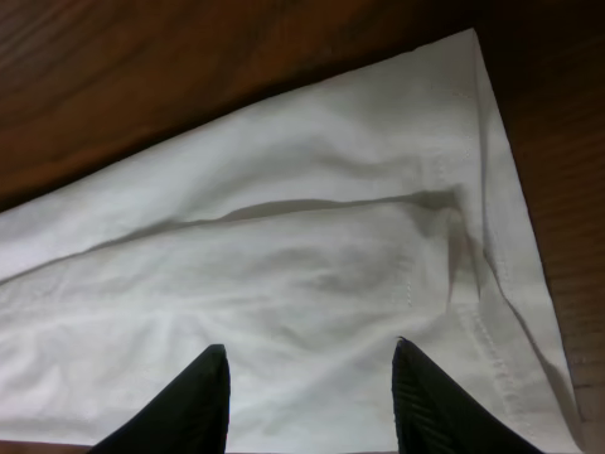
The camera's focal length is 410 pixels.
Prompt: How far is the surface at 449,20 from the surface at 106,397? (Unit: inches) A rough figure will do.
Response: 12

Prompt: Is the surface at 105,313 more distant from the camera than 6 inches?
Response: yep

Prompt: How far is the surface at 20,286 from me, looking through this camera? (Unit: inches) A rough figure will do.
Response: 11

Prompt: Estimate the distance between the camera and the surface at 315,280. (Unit: inches) A rough figure will do.
Response: 8

Prompt: I need the actual distance from the surface at 281,175 to the surface at 432,126, not the on-screen one. (Unit: inches) A rough figure will do.
Response: 3

